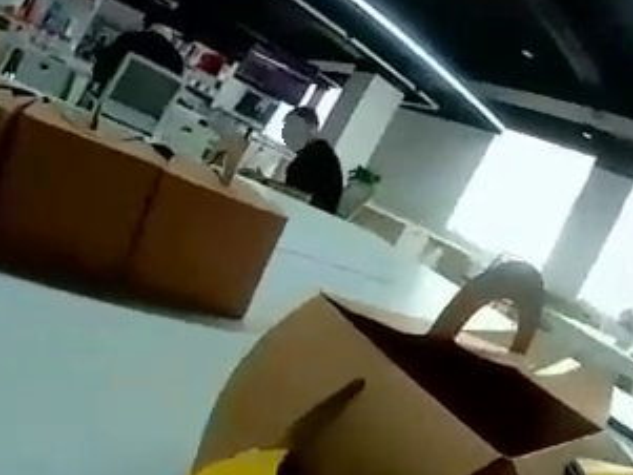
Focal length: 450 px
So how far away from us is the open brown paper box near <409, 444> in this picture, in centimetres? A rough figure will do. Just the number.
10

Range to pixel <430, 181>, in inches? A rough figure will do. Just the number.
212

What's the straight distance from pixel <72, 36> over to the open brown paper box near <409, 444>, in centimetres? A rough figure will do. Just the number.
402

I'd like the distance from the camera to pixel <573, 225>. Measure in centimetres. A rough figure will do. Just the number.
413

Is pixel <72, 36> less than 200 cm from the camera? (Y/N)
N

